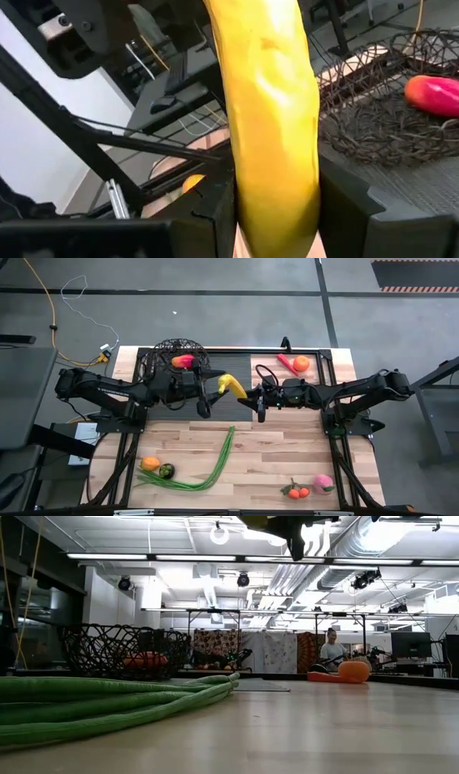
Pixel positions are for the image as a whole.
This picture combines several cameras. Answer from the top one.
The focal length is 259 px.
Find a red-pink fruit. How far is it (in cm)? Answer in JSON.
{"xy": [440, 95], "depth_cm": 41.2}
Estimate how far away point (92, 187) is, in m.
2.993
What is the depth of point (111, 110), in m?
3.305
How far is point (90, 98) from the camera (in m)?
3.052
